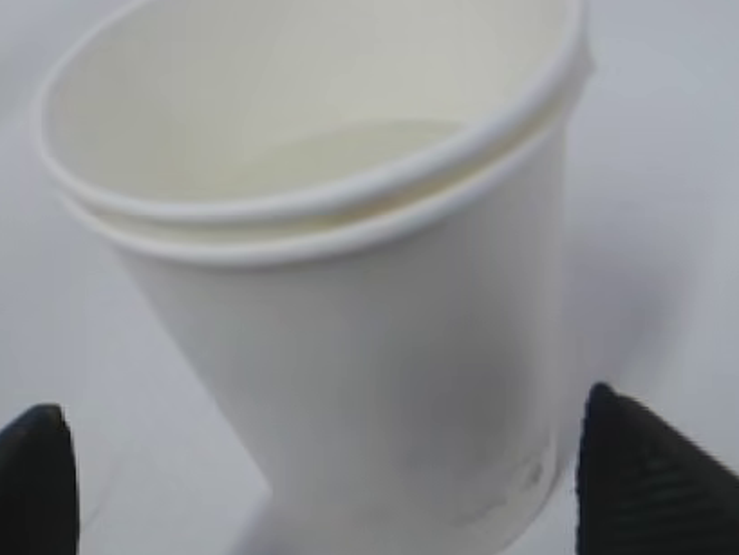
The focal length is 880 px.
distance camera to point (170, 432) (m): 0.194
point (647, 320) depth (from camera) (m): 0.189
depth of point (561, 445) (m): 0.171
